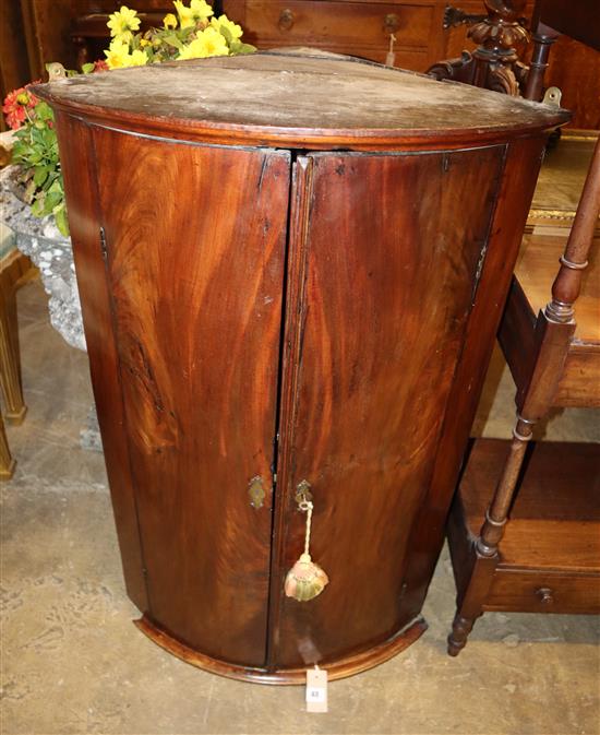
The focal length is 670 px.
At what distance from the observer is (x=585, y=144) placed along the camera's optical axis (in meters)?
2.05

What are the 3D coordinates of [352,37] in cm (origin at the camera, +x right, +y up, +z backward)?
(24, 152, -308)

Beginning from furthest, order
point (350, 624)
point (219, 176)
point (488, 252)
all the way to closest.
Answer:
point (350, 624)
point (488, 252)
point (219, 176)

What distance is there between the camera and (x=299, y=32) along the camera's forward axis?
10.0ft

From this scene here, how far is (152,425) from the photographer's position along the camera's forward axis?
3.90 feet

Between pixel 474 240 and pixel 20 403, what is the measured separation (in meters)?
1.79

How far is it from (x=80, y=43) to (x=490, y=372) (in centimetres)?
233

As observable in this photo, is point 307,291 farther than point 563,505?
No

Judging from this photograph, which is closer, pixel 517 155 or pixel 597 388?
pixel 517 155

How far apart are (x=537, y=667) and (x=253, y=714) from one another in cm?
68

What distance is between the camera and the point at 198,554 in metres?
1.32

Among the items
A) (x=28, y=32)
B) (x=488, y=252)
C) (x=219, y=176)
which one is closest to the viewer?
(x=219, y=176)

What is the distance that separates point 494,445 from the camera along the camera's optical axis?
1.83 metres

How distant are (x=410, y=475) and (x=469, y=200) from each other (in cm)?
53

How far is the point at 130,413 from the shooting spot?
3.99 ft

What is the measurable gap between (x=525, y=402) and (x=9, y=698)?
1264 mm

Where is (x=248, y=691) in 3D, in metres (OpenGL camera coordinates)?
(-0.12, -0.73, -1.51)

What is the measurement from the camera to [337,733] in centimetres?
144

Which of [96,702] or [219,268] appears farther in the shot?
[96,702]

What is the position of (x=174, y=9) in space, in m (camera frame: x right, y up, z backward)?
(-0.55, 1.55, -2.89)

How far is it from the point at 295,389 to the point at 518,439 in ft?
1.58

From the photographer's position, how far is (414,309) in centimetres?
101

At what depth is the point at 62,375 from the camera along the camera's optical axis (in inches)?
99.4
